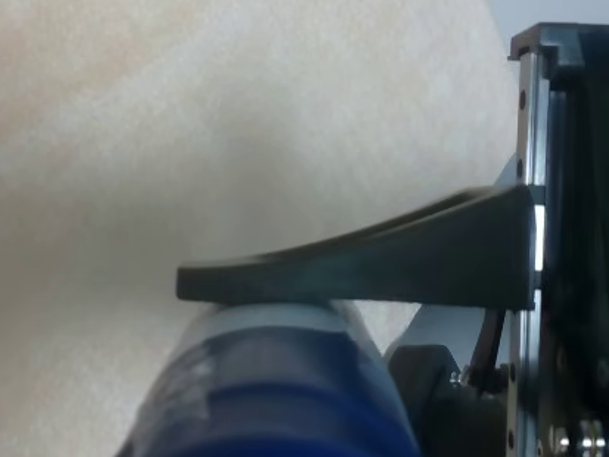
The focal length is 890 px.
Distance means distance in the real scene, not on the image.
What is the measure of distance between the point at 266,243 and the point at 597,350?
30.2 centimetres

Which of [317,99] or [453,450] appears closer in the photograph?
[453,450]

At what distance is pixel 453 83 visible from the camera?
1.946 ft

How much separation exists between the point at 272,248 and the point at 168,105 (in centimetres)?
9.1

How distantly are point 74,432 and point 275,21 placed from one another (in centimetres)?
22.9

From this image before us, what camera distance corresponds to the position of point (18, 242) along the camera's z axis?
1.151 feet

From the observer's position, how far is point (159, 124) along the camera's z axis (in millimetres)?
407

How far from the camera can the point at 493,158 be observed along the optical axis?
2.053ft

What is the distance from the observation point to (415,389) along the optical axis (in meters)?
0.454

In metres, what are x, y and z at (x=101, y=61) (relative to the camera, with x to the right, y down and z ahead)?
(-0.087, -0.072, 0.385)

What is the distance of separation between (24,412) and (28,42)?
14.5 centimetres

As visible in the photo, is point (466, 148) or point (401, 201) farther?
point (466, 148)

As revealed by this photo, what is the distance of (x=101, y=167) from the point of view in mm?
382

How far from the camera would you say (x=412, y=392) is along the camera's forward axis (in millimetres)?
454

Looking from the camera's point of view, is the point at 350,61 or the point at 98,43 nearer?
the point at 98,43

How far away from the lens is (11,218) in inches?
13.76

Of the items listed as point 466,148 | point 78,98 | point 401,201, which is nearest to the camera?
point 78,98

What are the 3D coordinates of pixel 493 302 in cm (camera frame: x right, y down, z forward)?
(3.4, 1.3, 16.1)

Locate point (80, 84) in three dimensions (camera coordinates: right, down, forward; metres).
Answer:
(-0.094, -0.060, 0.377)

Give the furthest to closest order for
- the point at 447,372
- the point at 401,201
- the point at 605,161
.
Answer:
the point at 401,201, the point at 447,372, the point at 605,161

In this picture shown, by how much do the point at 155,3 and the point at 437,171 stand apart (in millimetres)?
231

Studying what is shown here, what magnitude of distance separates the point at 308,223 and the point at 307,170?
2.9 cm

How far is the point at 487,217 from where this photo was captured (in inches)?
6.29
